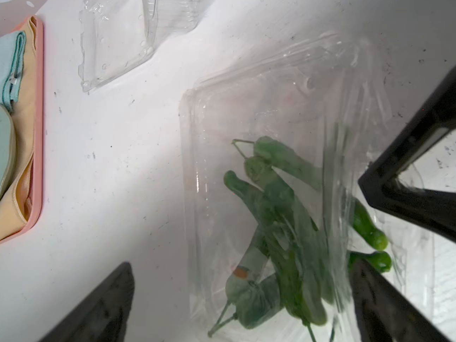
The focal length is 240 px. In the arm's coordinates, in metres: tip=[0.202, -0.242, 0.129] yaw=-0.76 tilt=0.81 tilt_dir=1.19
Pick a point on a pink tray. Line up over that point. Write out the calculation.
Pink tray: at (38, 158)
Going straight down, the gripper lands at: (287, 237)
Error right in the image ~ -0.365 m
Error up in the image ~ 0.091 m
Image right, in the arm's axes = (cos(yaw), sin(yaw)) = (cos(-0.76), sin(-0.76)) = (0.725, -0.689)
Image up, in the arm's axes = (-sin(yaw), cos(yaw)) = (0.689, 0.725)
Move = error right * image right + error up * image up = -0.365 * (0.725, -0.689) + 0.091 * (0.689, 0.725) = (-0.202, 0.317) m
Goal = tip + move = (0.202, -0.242) + (-0.202, 0.317) = (0.000, 0.075) m
Distance to move = sqrt((-0.202)**2 + 0.317**2) = 0.376 m
Lined up already (within 0.02 m)? 0.376 >= 0.02, so no
